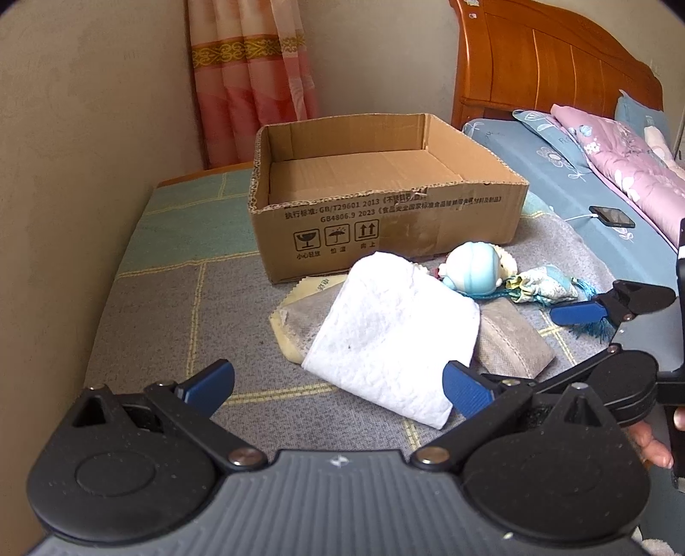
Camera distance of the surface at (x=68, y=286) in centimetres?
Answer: approximately 22.6 cm
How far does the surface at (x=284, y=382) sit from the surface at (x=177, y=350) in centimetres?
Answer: approximately 9.8 cm
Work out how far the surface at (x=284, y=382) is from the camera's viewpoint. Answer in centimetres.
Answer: approximately 21.8 cm
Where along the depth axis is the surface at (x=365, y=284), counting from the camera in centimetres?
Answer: approximately 22.5 cm
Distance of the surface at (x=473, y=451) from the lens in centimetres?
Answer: approximately 6.1 cm
